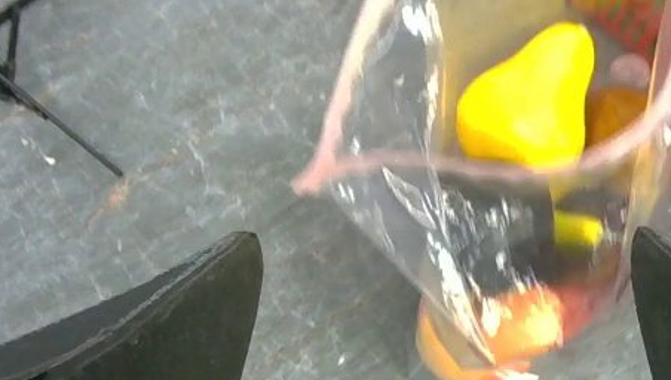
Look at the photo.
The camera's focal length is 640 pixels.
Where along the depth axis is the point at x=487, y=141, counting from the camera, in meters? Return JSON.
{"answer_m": 0.325}
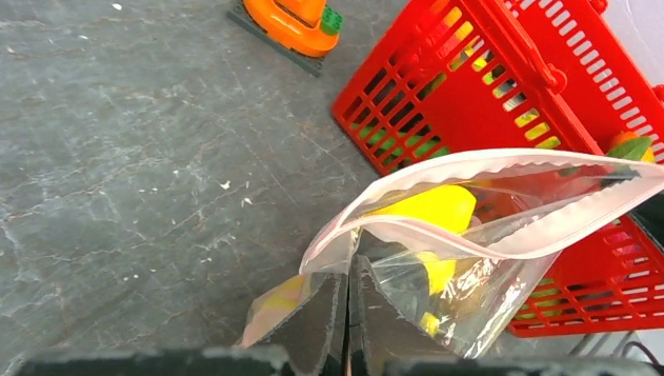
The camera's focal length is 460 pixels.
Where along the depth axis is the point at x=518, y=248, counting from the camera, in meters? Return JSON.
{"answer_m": 0.191}
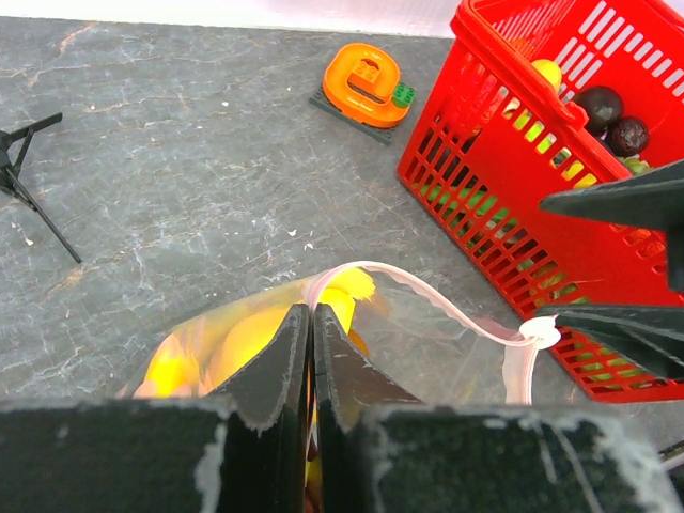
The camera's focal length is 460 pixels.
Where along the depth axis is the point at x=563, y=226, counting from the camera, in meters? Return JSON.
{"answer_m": 0.456}
